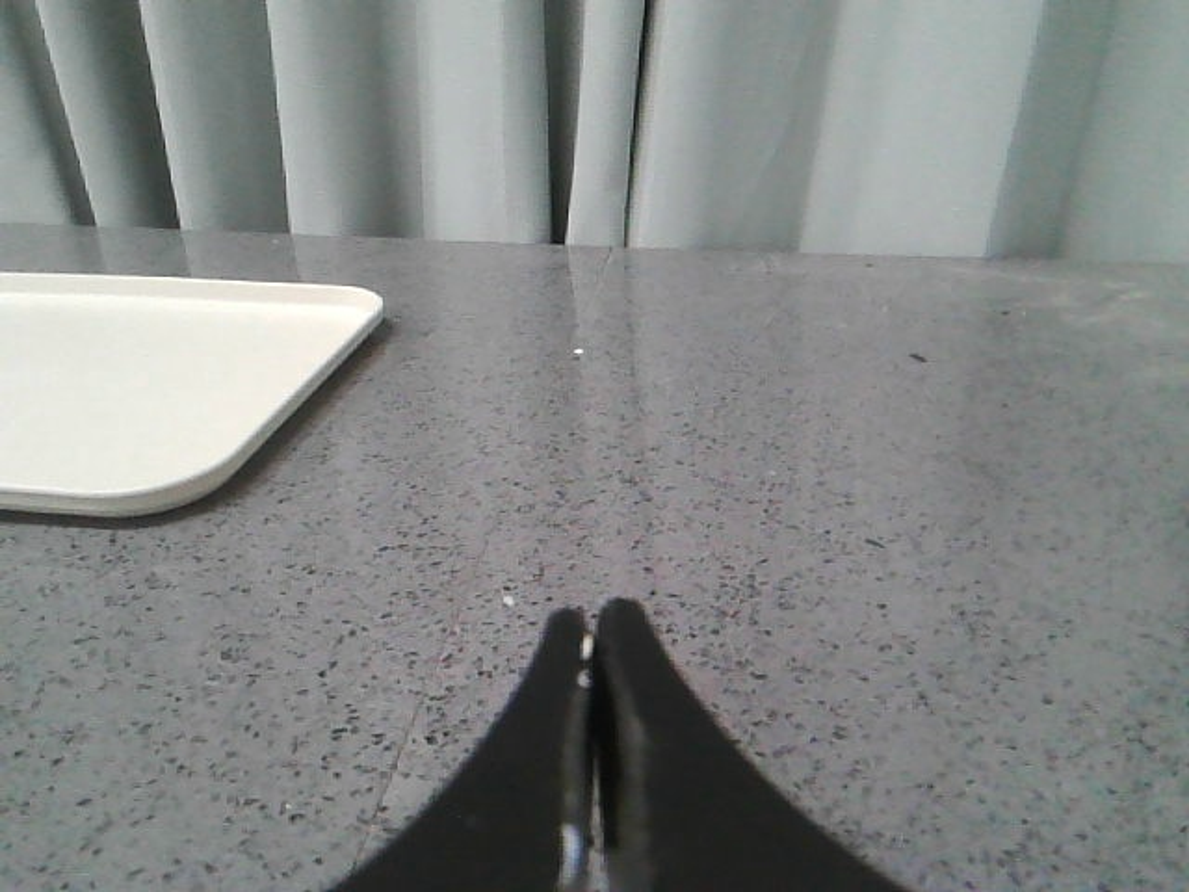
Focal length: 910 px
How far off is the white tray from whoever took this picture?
I'd say 38.7 cm.
